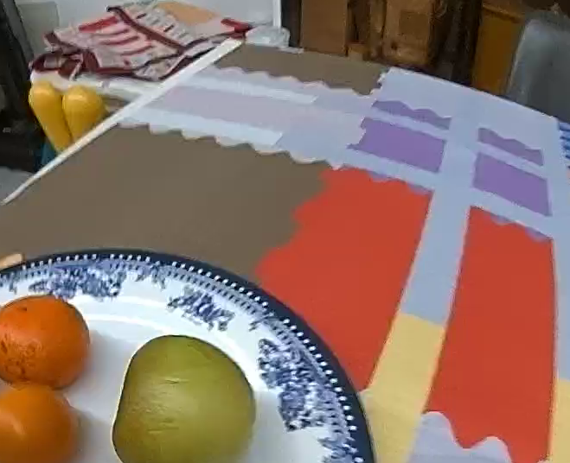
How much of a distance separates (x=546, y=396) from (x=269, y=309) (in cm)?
13.4

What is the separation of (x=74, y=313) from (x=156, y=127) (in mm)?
229

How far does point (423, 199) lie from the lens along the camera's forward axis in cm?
33.1

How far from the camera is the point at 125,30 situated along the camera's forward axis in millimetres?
1309

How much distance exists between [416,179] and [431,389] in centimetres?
17.5

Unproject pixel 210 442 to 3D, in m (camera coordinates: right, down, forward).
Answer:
(-0.020, 0.060, 0.142)

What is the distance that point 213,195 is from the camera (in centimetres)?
31.3

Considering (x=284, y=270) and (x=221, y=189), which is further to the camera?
(x=221, y=189)

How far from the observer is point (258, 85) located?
0.470 metres

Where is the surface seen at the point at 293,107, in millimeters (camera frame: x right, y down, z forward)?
(11, -101, 430)

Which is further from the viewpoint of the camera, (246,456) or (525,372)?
(525,372)

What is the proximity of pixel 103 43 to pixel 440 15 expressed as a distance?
0.801 m

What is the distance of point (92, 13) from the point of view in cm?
162.5

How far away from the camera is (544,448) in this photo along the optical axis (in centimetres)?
19.3

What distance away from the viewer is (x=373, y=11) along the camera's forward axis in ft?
3.913

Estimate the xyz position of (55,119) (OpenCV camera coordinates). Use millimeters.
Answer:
(-490, -272, 1109)

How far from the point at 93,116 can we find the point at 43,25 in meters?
0.910

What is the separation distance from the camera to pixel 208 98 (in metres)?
0.439

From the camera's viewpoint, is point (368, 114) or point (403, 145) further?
point (368, 114)

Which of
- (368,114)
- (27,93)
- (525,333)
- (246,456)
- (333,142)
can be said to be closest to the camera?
(246,456)

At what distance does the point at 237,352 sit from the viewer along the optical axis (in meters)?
0.207

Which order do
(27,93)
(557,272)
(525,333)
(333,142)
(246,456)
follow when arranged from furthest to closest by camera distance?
1. (27,93)
2. (333,142)
3. (557,272)
4. (525,333)
5. (246,456)

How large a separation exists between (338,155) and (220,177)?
87 millimetres
